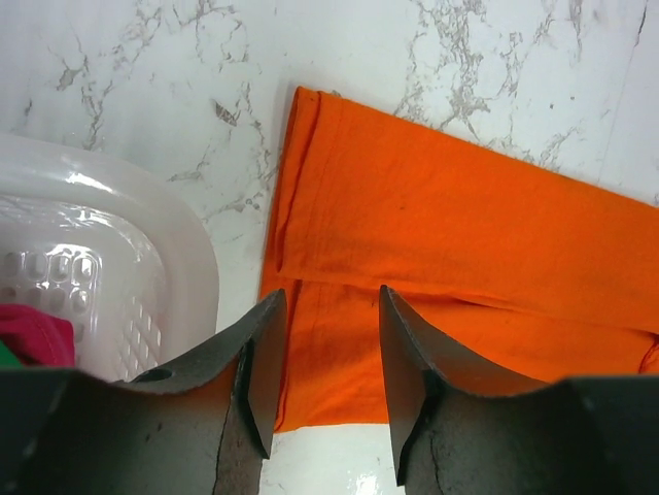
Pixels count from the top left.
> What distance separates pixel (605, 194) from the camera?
Around 326 mm.
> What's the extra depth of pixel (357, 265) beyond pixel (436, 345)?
156 mm behind.
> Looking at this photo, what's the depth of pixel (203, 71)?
Its depth is about 204 mm.
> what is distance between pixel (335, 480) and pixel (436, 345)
It comes to 229 mm.
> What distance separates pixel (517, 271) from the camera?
Close to 300 mm.
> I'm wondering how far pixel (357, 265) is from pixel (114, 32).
approx 173 mm
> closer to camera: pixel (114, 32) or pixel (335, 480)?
Pixel (114, 32), I think.
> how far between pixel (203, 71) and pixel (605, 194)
316 mm or so.
